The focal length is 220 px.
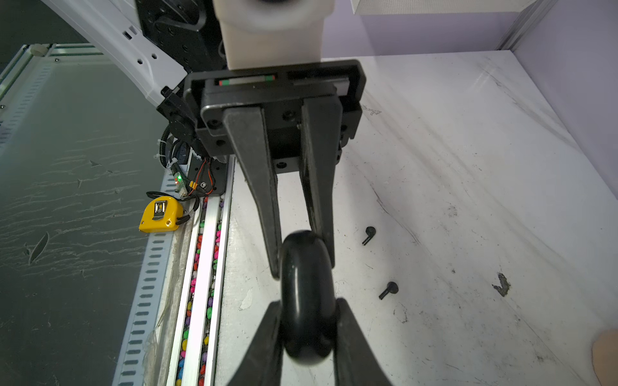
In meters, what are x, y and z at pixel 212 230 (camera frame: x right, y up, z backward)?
(-0.159, -0.071, -0.371)

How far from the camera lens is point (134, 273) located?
0.339 metres

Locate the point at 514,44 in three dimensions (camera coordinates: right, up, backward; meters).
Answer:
(0.569, 0.363, -0.590)

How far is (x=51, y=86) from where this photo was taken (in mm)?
508

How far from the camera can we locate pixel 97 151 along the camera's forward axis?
0.433 metres

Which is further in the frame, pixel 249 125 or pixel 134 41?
pixel 134 41

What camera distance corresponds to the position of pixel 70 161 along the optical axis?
42.1cm

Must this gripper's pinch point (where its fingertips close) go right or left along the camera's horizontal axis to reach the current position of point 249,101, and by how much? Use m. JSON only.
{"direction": "left", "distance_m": 0.027}

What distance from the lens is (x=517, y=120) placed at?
476 millimetres

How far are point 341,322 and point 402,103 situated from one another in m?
0.519

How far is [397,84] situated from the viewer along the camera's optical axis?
1.711 ft

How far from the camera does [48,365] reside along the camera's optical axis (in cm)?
29.1

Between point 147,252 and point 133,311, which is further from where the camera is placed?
point 147,252

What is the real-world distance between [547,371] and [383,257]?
24.2cm

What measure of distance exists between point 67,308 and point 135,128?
1.040 ft

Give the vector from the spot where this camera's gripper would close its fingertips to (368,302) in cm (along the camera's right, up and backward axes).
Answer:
(9.5, -11.2, -23.0)

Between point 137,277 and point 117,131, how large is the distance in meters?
0.300

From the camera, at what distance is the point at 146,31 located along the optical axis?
0.624 feet

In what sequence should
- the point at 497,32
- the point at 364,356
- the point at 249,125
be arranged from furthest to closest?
the point at 497,32 → the point at 249,125 → the point at 364,356

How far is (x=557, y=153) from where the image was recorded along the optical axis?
0.440m

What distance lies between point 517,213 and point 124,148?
29.72 inches

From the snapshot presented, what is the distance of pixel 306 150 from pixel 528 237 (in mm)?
463

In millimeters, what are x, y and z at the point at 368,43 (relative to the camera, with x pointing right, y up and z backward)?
(164, 348, -563)

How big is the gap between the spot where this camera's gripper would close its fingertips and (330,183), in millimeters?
55

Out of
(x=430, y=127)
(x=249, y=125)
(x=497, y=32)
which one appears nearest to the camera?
(x=249, y=125)

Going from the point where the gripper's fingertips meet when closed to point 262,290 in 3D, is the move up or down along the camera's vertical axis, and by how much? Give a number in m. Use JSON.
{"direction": "down", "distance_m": 0.098}
